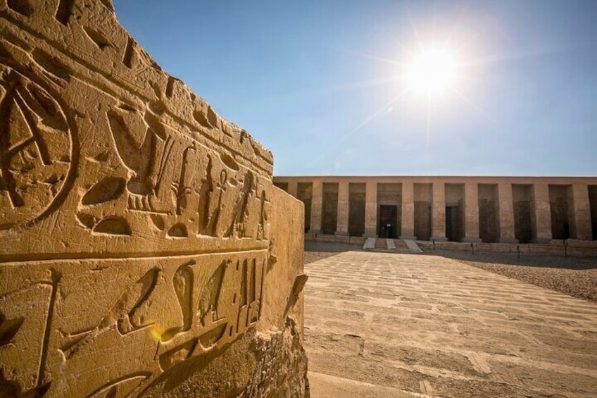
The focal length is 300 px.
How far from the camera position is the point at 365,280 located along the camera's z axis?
21.3ft

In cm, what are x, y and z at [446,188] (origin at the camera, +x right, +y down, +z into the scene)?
(1094, -78, 2212)

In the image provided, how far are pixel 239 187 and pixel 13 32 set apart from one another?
34.3 inches

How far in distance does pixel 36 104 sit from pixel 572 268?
14.3 metres

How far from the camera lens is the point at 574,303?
192 inches

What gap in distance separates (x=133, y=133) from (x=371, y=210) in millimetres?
21485

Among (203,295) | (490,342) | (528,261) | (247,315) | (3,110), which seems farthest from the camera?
(528,261)

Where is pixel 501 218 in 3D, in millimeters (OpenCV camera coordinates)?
(13315, 1246, 19641)

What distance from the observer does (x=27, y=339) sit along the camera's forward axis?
628mm

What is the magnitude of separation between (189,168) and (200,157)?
77mm

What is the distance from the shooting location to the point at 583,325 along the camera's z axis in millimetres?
3684

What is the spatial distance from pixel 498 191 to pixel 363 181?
886cm

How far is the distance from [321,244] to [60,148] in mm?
17708

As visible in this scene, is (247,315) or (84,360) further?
(247,315)

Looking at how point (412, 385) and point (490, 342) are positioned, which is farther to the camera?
point (490, 342)

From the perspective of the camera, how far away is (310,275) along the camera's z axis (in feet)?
22.1

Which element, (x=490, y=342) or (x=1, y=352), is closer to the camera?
(x=1, y=352)

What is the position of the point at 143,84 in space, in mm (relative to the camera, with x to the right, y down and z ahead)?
(-461, -341, 890)

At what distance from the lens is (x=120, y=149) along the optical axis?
81 centimetres

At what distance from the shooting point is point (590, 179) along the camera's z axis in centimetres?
1919

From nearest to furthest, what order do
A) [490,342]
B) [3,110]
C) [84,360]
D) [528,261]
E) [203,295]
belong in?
[3,110] → [84,360] → [203,295] → [490,342] → [528,261]

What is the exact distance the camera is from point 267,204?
1.66m

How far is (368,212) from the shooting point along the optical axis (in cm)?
2152
